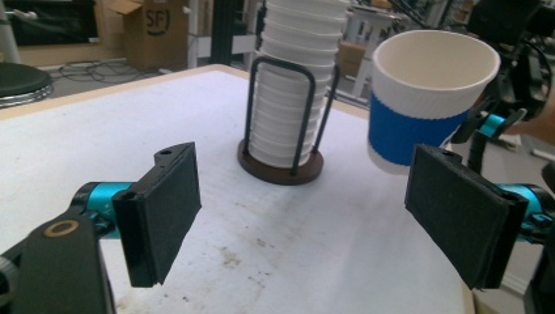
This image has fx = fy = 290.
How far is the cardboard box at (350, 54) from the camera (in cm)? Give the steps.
Actual size ≈ 33.0 cm
Opposite edges: (347, 74), (353, 43)
Size in the image = √((353 − 347)² + (74 − 43)²) = 32 px
Distance = focal length × actual size / size in the image = 290 × 33.0 / 32 = 299.1 cm
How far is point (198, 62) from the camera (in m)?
2.230
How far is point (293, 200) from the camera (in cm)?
29.7
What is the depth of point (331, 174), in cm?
35.3
